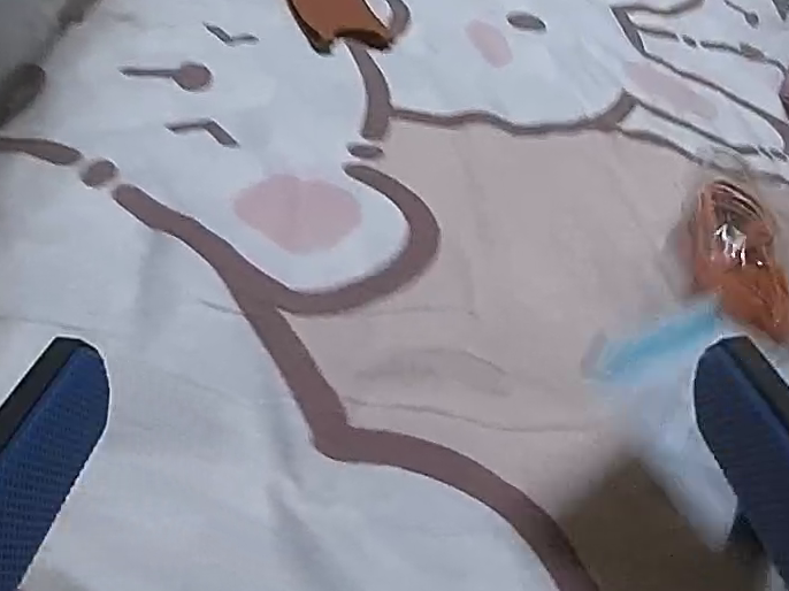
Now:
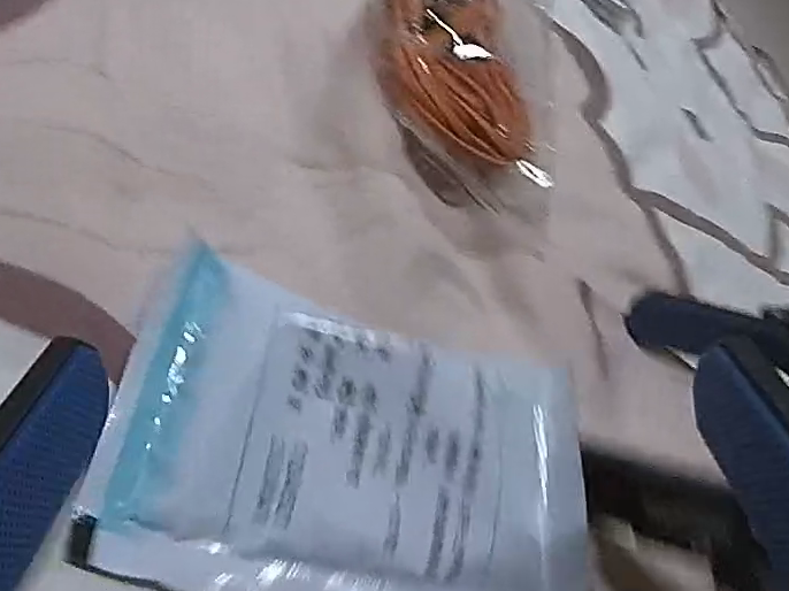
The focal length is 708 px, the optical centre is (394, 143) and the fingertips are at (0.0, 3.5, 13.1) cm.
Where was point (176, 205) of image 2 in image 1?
[537, 398]
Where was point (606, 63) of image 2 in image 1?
out of view
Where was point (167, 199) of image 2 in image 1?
[530, 395]
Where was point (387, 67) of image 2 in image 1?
[688, 281]
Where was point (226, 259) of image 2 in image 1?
[577, 432]
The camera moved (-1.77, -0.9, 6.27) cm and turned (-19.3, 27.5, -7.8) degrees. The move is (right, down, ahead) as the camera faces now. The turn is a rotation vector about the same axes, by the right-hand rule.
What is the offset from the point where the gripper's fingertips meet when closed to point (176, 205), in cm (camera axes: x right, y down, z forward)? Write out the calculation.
Same point in image 1: (537, 398)
Lens distortion: too large to triangulate
Estimated depth ≈ 14.5 cm
Right of the camera = (x - centre x) * depth / focal length = (176 - 394) * 14.5 / 708 = -4.5 cm
Down from the camera = (y - centre y) * depth / focal length = (205 - 143) * 14.5 / 708 = 1.3 cm
From the fingertips = (right, down, depth) - fingertips = (-4.5, 1.3, 14.5) - (0.0, 3.5, 13.1) = (-4.5, -2.2, 1.4) cm
If I closed now, would that point be between the fingertips? no
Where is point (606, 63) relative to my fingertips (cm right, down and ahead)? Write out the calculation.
Same point in image 1: out of view, so can't triangulate
Estimated depth ≈ 35.2 cm
Right of the camera ≈ 11.0 cm
Down from the camera ≈ -4.1 cm
From the fingertips = (right, down, depth) - fingertips = (11.0, -4.1, 35.2) - (0.0, 3.5, 13.1) = (11.0, -7.6, 22.1) cm
If I closed now, would that point be between the fingertips? no
